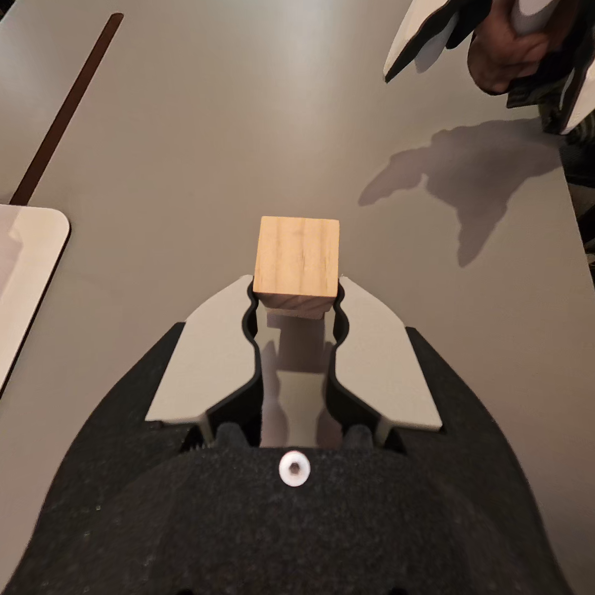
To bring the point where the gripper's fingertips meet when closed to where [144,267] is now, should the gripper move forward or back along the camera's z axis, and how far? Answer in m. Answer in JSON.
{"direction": "forward", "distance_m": 0.103}

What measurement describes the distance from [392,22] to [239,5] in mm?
226

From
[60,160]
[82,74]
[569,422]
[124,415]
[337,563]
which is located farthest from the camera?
[82,74]

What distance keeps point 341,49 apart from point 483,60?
20.6 cm

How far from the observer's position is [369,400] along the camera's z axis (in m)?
0.067

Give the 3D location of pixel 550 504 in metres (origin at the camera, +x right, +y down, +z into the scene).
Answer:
(0.188, 0.154, 0.185)

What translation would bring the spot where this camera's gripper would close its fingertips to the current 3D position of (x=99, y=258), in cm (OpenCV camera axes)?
(-19.7, -2.9, 10.6)

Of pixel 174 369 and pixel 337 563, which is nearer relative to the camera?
pixel 337 563

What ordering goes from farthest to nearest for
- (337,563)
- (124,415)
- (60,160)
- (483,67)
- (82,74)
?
(82,74)
(60,160)
(483,67)
(124,415)
(337,563)

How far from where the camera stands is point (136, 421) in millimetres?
60

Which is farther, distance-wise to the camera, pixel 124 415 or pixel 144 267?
pixel 144 267

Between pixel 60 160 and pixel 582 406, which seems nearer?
pixel 582 406

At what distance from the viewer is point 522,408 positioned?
0.205 meters

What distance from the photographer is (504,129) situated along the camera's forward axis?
296mm

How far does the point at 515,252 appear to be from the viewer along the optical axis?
0.813ft

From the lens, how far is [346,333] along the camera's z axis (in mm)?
93

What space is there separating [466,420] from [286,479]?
0.154 ft

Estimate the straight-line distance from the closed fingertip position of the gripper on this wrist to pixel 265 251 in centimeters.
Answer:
3.2

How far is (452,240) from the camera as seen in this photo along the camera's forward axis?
25.3 cm

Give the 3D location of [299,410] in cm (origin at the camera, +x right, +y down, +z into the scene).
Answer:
(0.2, 9.4, 20.6)

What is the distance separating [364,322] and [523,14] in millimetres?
275

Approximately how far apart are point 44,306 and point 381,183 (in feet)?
1.175

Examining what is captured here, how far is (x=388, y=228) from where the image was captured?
258 mm

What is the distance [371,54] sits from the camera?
0.338 m

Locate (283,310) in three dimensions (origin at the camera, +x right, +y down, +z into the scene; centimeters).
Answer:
(-0.9, 0.8, 15.1)

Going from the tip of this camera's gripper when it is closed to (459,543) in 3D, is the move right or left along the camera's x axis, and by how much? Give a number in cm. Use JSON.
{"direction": "right", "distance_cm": 2.7}

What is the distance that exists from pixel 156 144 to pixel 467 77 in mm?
400
